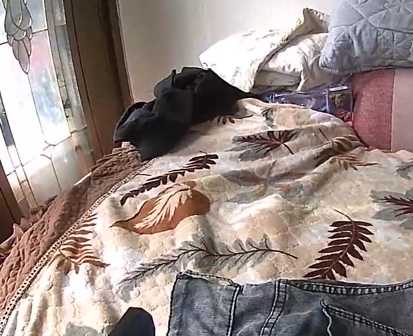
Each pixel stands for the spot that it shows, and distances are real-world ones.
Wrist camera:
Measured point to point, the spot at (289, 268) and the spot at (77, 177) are 99.5 centimetres apart.
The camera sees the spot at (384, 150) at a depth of 72.8 centimetres.
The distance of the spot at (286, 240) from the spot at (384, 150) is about 42.1 centimetres.
